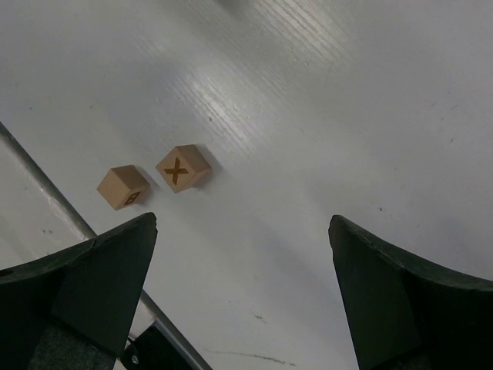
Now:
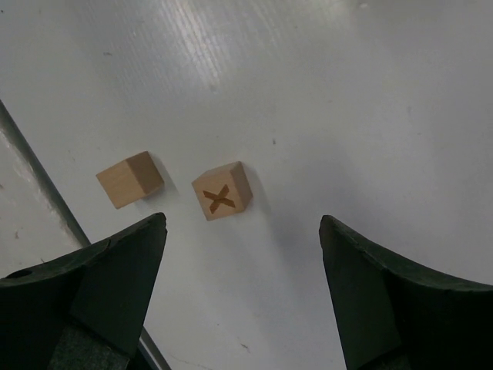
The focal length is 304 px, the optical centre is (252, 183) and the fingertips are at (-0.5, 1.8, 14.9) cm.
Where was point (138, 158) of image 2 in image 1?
[124, 169]
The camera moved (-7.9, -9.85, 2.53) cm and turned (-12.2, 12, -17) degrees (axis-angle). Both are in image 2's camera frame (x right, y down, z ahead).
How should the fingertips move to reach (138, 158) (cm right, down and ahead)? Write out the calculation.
Same point in image 1: (124, 169)
Lens distortion: small
Corrected for the turn = (124, 169) rotated by (12.2, -12, 17) degrees = (55, 43)
Parallax in y = 43 - 158 = -115 px
Pixels from centre = 43 - 183 = -140 px
Depth = (focal length * move down - pixels from centre * move ahead) / parallax = (304 * (-9.85) - (-140) * 2.53) / (-115) = (-2994.4 - (-354.2)) / (-115) = -2640.2 / (-115) = 23.0 cm
Right of the camera = (x - centre x) * depth / focal length = (138 - 252) * 23.0 / 304 = -8.6 cm
Down from the camera = (y - centre y) * depth / focal length = (158 - 183) * 23.0 / 304 = -1.9 cm
Offset = (right, down, depth) - fingertips = (-8.6, -1.9, 23.0) - (-0.5, 1.8, 14.9) = (-8.1, -3.7, 8.1) cm
Would the fingertips close on that exact spot? no
